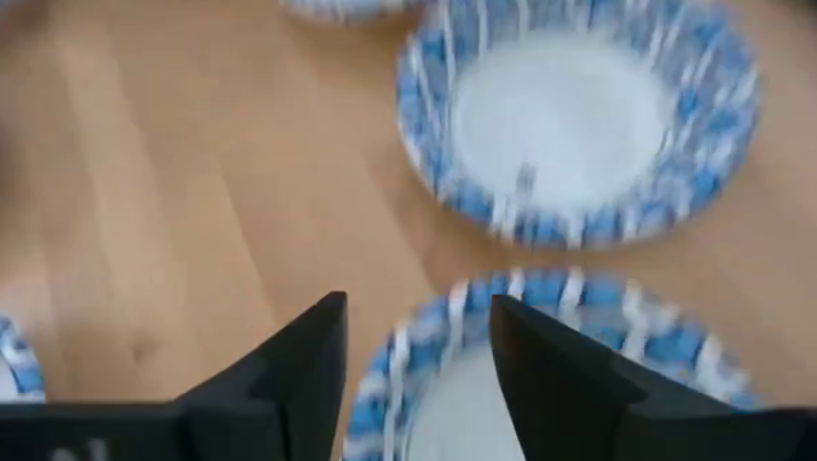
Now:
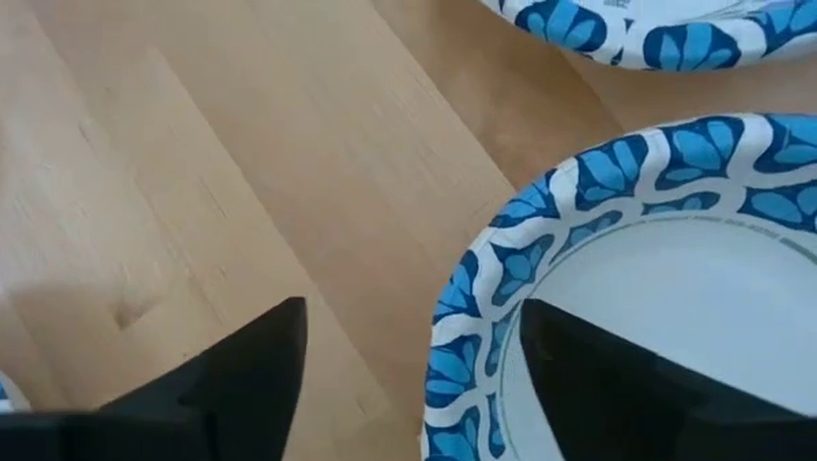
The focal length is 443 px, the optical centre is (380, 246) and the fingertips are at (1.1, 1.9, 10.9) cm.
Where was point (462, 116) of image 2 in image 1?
[414, 246]
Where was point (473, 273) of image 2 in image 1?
[391, 352]
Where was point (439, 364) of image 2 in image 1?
[356, 413]
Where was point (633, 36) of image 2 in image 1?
[509, 221]
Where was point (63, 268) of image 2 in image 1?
[103, 308]
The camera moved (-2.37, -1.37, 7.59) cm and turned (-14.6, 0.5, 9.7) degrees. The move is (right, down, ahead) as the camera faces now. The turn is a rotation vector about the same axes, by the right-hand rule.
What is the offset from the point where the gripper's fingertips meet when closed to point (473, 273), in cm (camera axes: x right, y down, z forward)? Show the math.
Same point in image 1: (391, 352)
Lens distortion: small
Corrected for the turn = (391, 352) rotated by (14.6, -0.5, -9.7) degrees = (395, 235)
Parallax in x = 395 - 473 = -78 px
Pixels from centre = 395 - 380 = 15 px
Depth = (focal length * move right - pixels from centre * move ahead) / parallax = (443 * (-2.37) - 15 * 7.59) / (-78) = (-1049.91 - 113.85) / (-78) = -1163.76 / (-78) = 14.9 cm
Right of the camera = (x - centre x) * depth / focal length = (473 - 380) * 14.9 / 443 = 3.1 cm
Down from the camera = (y - centre y) * depth / focal length = (273 - 246) * 14.9 / 443 = 0.9 cm
Offset = (right, down, depth) - fingertips = (3.1, 0.9, 14.9) - (1.1, 1.9, 10.9) = (2.0, -1.0, 4.0) cm
If I closed now, would that point be between the fingertips? no
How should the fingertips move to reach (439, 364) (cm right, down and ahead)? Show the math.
Same point in image 1: (356, 413)
Lens distortion: small
Corrected for the turn = (356, 413) rotated by (14.6, -0.5, -9.7) degrees = (371, 295)
Parallax in y = 295 - 364 = -69 px
Pixels from centre = 295 - 246 = 49 px
Depth = (focal length * move down - pixels from centre * move ahead) / parallax = (443 * (-1.37) - 49 * 7.59) / (-69) = (-606.91 - 371.91) / (-69) = -978.82 / (-69) = 14.2 cm
Right of the camera = (x - centre x) * depth / focal length = (439 - 380) * 14.2 / 443 = 1.9 cm
Down from the camera = (y - centre y) * depth / focal length = (364 - 246) * 14.2 / 443 = 3.8 cm
Offset = (right, down, depth) - fingertips = (1.9, 3.8, 14.2) - (1.1, 1.9, 10.9) = (0.8, 1.9, 3.3) cm
If I closed now, would that point be between the fingertips? no
